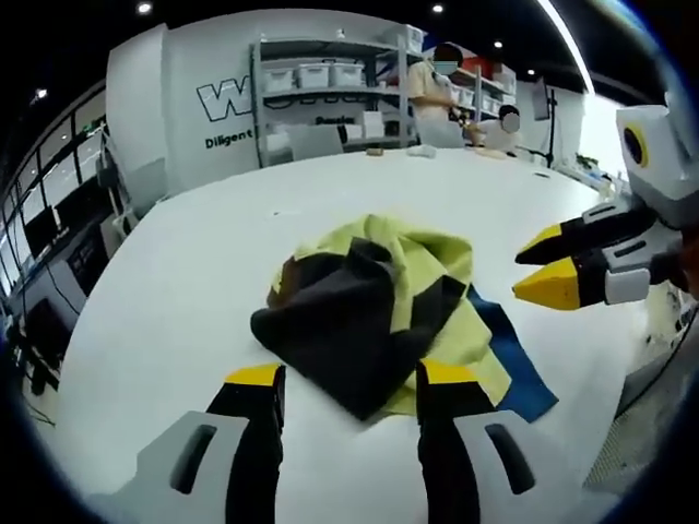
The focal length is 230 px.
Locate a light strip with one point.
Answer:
(573, 49)

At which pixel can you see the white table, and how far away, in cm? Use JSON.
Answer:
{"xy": [175, 284], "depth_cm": 26.9}

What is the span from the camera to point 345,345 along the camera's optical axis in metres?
0.152

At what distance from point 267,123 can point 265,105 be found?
1.071ft

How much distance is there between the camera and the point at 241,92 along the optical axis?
5.694 ft

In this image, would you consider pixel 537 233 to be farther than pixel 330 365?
Yes

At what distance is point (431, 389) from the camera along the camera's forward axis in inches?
3.10

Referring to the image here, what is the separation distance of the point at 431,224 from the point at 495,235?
116 mm

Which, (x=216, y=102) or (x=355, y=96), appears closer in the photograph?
(x=216, y=102)

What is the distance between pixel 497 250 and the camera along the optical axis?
0.306 m

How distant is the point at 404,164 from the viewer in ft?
2.618

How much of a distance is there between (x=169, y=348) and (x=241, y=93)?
8.630 feet

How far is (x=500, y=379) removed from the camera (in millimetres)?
136

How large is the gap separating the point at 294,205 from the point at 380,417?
433mm

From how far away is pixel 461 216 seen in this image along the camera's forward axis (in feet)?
1.326

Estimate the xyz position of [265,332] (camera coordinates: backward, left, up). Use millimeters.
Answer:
(-182, 76, -60)

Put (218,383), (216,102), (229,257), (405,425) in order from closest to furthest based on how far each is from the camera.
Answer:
(405,425)
(218,383)
(229,257)
(216,102)

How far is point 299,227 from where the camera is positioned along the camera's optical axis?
1.269ft

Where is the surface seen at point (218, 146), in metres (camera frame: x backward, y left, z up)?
(-1.919, 1.432, 1.219)
